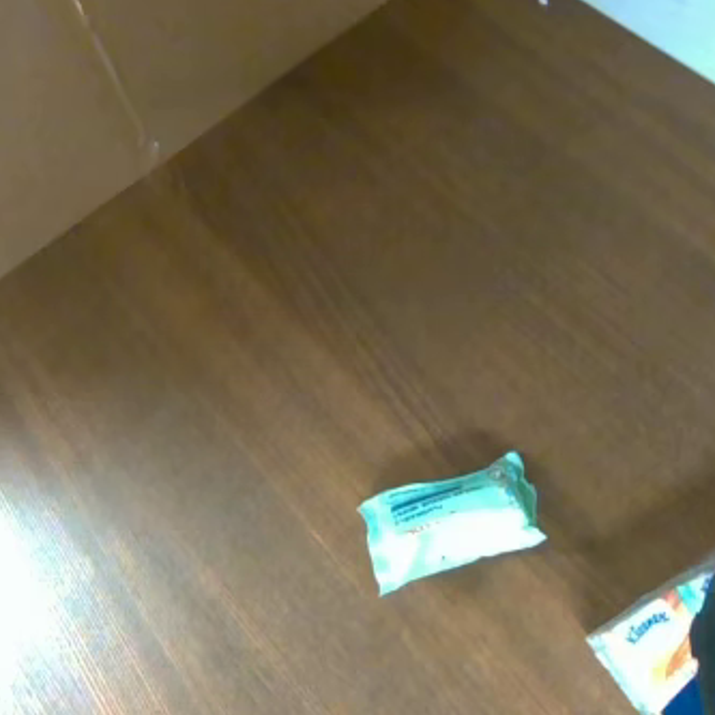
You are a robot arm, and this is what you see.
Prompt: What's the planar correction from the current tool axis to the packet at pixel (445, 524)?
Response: Right: 5.6 centimetres, then down: 21.1 centimetres

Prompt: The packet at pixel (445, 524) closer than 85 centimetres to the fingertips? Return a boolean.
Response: True

